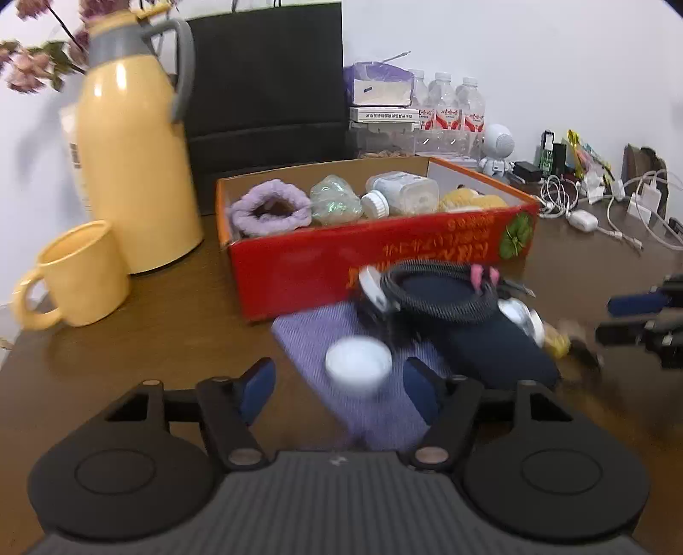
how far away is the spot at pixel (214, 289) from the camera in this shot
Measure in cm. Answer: 28.8
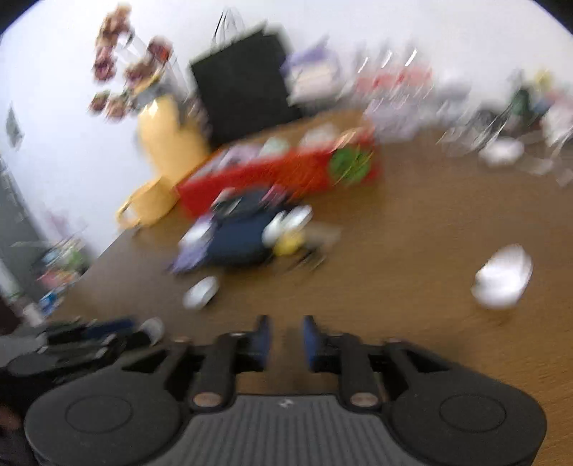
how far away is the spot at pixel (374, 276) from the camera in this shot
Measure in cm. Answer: 21.5
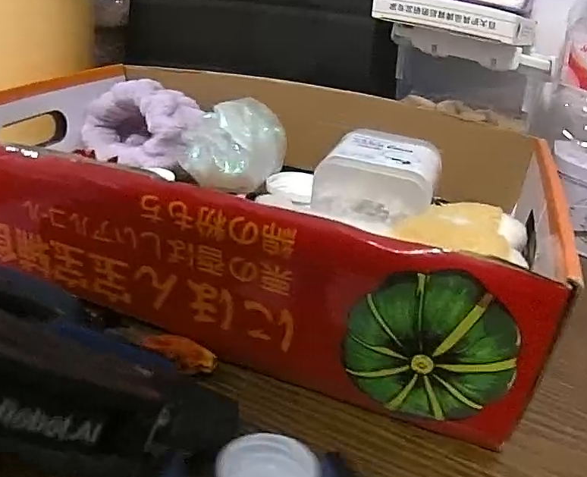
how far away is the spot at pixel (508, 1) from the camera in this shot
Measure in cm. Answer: 33.1
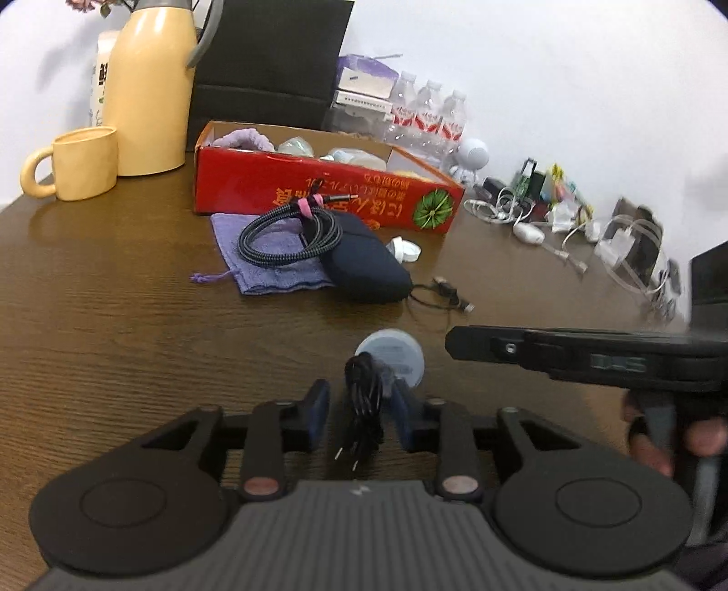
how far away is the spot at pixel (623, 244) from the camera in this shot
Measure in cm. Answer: 65.4
